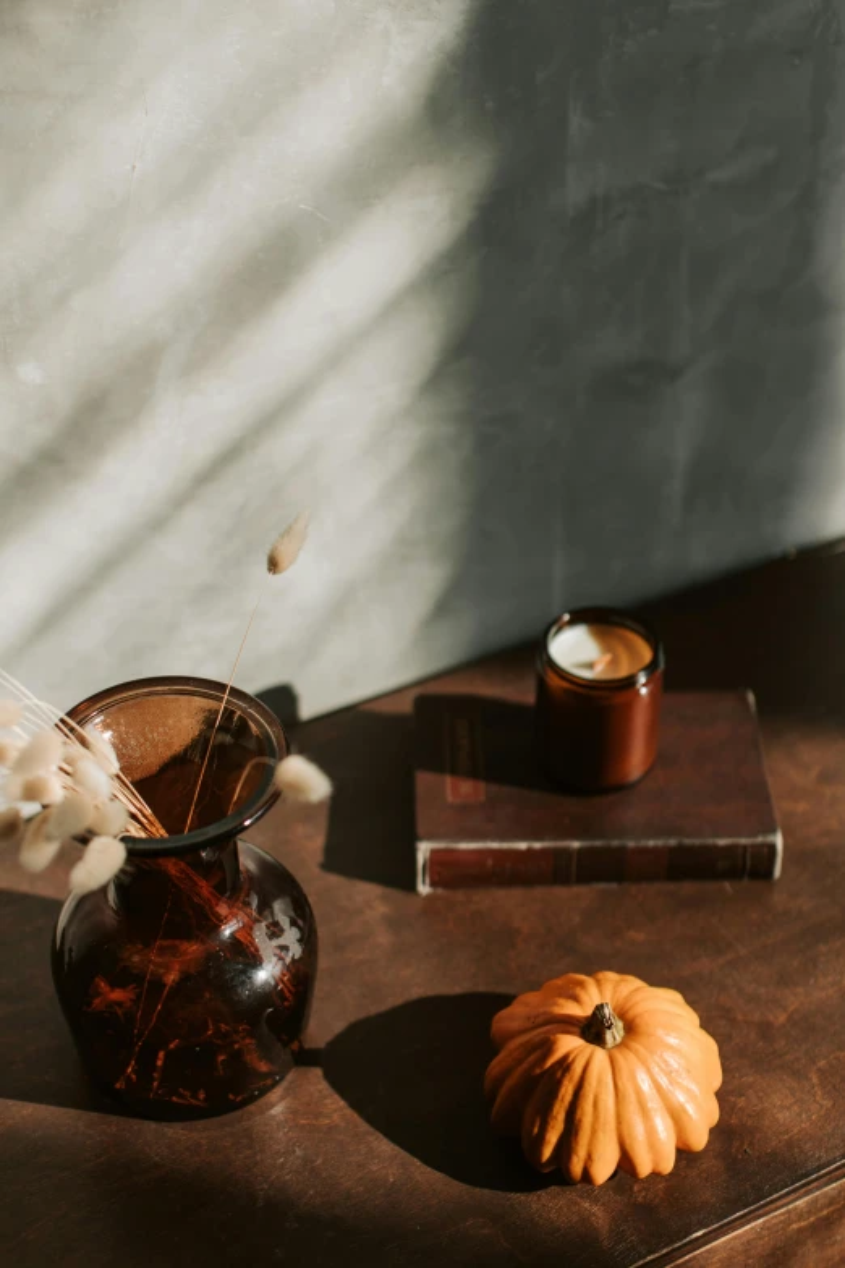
The estimated width of the candle in amber jar @ x=598, y=700 is seven centimetres.
A gripper closing on the orange pumpkin @ x=602, y=1076 needs an opening of about twelve centimetres.
Along the camera's viewing axis, the book spine @ x=596, y=863 is one hundred twenty-two centimetres out.
Taking its longest dimension, the hardcover book @ x=590, y=831 measures about twenty-one centimetres.
The width across the amber glass vase @ x=190, y=914 works out to thirteen centimetres.
The amber glass vase @ x=190, y=914 appears at a camera distance of one hundred four centimetres.
Along the camera's viewing axis, the candle in amber jar @ x=598, y=700 is one hundred twenty centimetres out.
The longest measurement of the amber glass vase @ x=190, y=914 is around twenty-two centimetres.
